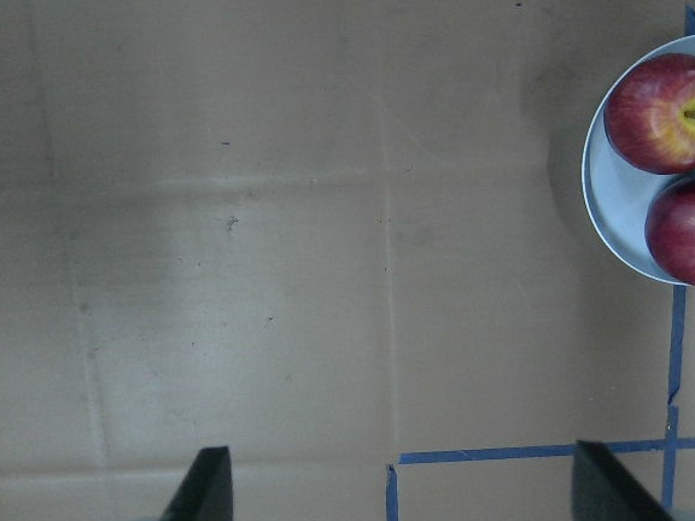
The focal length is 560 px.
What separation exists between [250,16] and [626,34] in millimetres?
280

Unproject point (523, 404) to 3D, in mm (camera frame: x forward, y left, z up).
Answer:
(465, -147, -121)

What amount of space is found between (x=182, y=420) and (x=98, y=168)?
21.6 centimetres

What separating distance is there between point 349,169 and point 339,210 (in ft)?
0.107

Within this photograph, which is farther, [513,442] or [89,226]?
[513,442]

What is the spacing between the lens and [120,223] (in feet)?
1.447

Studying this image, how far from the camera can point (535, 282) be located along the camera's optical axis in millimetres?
445

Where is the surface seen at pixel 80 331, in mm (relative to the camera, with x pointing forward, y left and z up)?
(459, 217, -57)

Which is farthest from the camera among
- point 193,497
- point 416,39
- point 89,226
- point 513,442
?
point 513,442

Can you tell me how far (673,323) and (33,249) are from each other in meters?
0.519

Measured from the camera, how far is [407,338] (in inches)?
17.93

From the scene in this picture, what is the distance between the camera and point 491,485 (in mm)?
479

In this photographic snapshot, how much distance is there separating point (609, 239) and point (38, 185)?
1.452 feet

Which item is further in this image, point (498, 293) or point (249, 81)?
point (498, 293)

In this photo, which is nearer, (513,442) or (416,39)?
(416,39)

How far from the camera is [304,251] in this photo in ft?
1.454

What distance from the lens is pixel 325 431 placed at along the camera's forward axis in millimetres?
472

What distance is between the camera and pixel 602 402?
1.520 feet

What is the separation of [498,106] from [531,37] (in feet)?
0.179

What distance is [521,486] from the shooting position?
0.479 m

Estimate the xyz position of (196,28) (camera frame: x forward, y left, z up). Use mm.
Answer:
(412, 112, 172)

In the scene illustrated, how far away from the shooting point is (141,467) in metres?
0.482

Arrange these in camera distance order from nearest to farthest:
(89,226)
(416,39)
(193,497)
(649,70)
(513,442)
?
(193,497) < (649,70) < (416,39) < (89,226) < (513,442)
